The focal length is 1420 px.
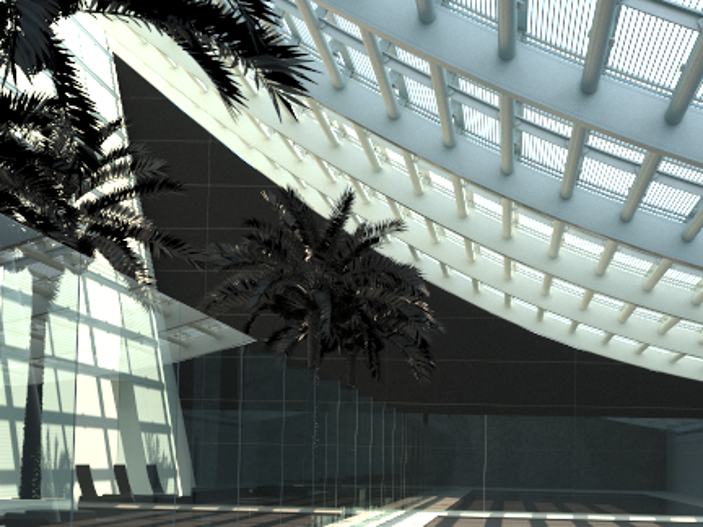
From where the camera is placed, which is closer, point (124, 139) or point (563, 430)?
point (563, 430)

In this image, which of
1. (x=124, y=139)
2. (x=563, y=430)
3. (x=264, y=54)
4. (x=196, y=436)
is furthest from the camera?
(x=124, y=139)

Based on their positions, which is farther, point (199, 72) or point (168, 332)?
point (199, 72)

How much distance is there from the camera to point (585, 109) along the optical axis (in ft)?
50.2

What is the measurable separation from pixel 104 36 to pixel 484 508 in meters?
17.3

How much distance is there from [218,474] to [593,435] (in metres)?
25.5

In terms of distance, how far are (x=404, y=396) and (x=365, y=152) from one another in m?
14.9

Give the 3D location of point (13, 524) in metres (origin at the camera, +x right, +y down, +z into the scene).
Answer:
(-1.93, 1.49, 8.08)

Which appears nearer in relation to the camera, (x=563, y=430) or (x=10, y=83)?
(x=10, y=83)

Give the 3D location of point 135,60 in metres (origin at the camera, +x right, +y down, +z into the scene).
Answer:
(-6.15, -5.74, 41.56)

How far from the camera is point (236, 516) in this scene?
1464 centimetres

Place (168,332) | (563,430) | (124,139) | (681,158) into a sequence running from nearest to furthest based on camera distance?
(168,332) → (681,158) → (563,430) → (124,139)

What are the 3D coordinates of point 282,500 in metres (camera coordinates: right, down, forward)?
(-0.86, 2.96, 17.58)

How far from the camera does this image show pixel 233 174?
41318mm

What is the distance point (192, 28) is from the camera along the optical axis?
9.99m

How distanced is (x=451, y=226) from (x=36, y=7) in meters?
19.1

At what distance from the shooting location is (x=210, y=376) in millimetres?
13376

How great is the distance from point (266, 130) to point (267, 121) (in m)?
5.74

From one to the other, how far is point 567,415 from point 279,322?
28.1 feet

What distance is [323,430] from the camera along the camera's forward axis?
2138 centimetres

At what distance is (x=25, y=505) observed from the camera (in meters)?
8.27

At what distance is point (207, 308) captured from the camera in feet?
94.1

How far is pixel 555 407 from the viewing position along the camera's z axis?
3938 cm
